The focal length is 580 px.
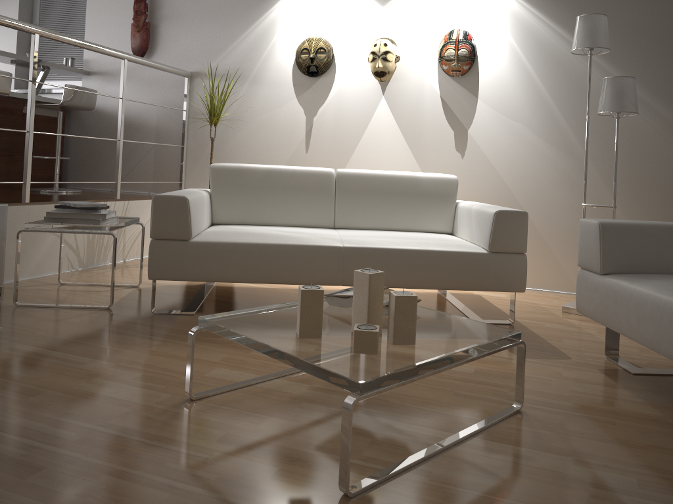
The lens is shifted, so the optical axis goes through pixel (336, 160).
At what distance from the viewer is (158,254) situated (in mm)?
2612

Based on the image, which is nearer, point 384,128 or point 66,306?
point 66,306

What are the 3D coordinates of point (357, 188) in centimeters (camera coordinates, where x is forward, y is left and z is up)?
(333, -12, -17)

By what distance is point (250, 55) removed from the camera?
15.2ft

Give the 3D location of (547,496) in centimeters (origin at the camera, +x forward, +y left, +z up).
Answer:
(132, -48, -77)

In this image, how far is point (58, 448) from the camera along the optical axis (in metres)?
1.43

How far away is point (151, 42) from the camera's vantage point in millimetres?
4987

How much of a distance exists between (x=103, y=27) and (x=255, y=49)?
1.59 metres

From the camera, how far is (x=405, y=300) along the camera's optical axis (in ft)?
5.24

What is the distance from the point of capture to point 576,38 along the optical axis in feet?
10.6

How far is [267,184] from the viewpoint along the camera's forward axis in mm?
3290

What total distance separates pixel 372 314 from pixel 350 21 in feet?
10.0

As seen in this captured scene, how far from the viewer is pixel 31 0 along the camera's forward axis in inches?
224

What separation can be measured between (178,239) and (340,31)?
232cm

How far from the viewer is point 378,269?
8.78 feet

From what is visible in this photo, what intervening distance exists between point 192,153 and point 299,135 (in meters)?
0.98

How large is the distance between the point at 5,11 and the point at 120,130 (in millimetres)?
2608

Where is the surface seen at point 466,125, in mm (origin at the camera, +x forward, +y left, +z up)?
(4002, -903, 239)

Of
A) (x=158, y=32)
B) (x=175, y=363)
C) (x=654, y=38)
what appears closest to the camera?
(x=175, y=363)

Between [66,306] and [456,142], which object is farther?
[456,142]

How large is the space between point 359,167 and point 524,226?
5.63ft

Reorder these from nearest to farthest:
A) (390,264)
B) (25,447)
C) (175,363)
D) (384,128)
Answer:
(25,447) → (175,363) → (390,264) → (384,128)

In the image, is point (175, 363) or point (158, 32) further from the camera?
point (158, 32)
